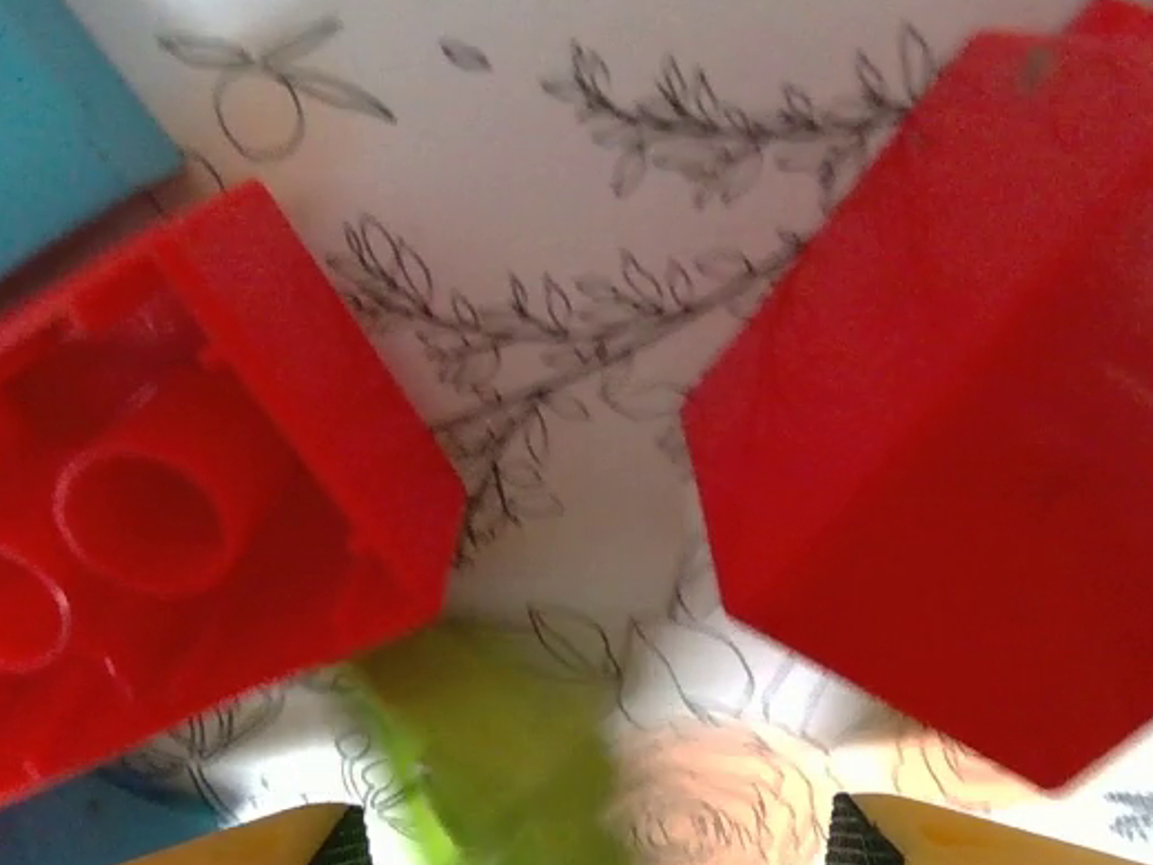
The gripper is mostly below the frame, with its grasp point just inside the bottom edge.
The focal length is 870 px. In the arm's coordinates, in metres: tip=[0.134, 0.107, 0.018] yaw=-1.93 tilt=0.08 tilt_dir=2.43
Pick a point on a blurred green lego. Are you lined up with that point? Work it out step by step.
Blurred green lego: pixel (517, 839)
Where the gripper would land: (601, 789)
Gap right in the picture ≈ -0.009 m
Gap up in the picture ≈ 0.001 m
Picture right, in the arm's axes = (cos(yaw), sin(yaw)) = (cos(-1.93), sin(-1.93)) = (-0.352, -0.936)
Picture up, in the arm's axes = (-sin(yaw), cos(yaw)) = (0.936, -0.352)
Move = gap right × picture right + gap up × picture up = -0.009 × (-0.352, -0.936) + 0.001 × (0.936, -0.352) = (0.004, 0.008) m
New position = tip + move = (0.134, 0.107) + (0.004, 0.008) = (0.138, 0.115) m
Distance to move = √(0.004² + 0.008²) = 0.009 m
Lined up (within 0.02 m)? 0.009 < 0.02, so yes
